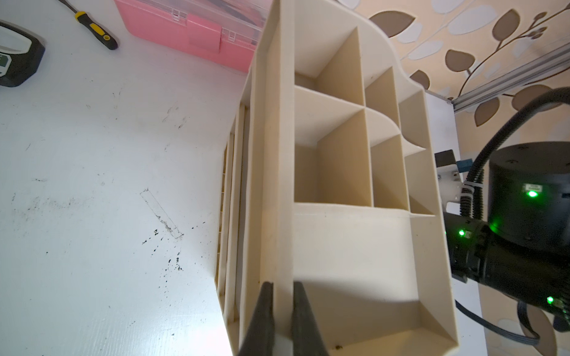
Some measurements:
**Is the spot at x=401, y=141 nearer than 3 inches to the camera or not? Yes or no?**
no

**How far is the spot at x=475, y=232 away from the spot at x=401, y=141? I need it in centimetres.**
They're about 12.8 centimetres apart.

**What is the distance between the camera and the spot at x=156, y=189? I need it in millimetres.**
314 millimetres.

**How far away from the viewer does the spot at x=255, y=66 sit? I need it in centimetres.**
Somewhere near 12.5 centimetres.

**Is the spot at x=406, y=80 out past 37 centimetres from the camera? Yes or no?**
no

